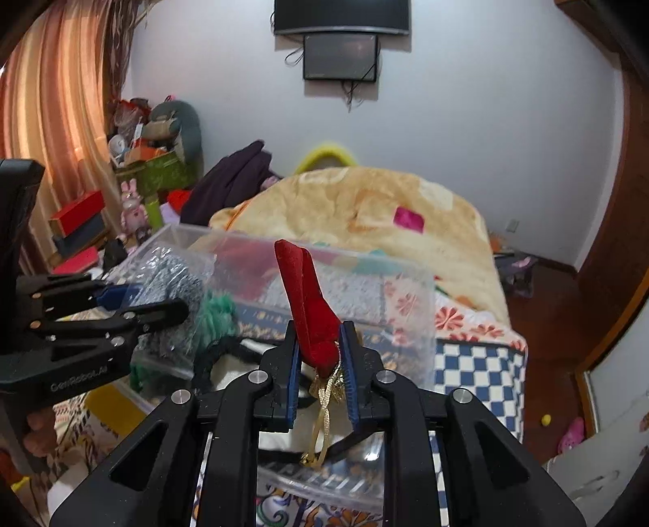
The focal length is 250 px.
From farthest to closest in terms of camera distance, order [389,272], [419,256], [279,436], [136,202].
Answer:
1. [136,202]
2. [419,256]
3. [389,272]
4. [279,436]

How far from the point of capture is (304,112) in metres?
1.243

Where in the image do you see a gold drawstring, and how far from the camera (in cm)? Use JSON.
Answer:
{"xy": [325, 405], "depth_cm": 10.9}

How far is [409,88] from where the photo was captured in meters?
1.019

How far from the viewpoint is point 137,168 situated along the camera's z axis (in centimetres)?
114.7

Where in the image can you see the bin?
(410, 308)

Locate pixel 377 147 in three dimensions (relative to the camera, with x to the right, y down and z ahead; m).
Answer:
(0.343, -0.688, 1.277)

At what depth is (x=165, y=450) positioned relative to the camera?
0.135 ft

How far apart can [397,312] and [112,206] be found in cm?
182.1

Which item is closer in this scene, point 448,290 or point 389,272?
point 389,272

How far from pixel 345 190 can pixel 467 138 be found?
3.314 ft

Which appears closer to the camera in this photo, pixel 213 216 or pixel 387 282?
pixel 387 282

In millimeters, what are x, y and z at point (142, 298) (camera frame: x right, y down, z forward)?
(-123, 21, 145)

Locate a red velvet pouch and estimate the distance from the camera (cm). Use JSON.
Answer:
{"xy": [308, 300], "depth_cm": 10.9}

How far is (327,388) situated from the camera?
115 mm

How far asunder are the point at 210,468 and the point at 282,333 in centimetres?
17.9

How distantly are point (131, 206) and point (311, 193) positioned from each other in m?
0.775

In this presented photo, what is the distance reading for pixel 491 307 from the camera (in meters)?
0.387

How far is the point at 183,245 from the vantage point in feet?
0.782

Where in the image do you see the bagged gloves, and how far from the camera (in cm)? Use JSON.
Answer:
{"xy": [170, 284], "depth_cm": 15.5}

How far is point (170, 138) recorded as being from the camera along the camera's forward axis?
1.301 meters
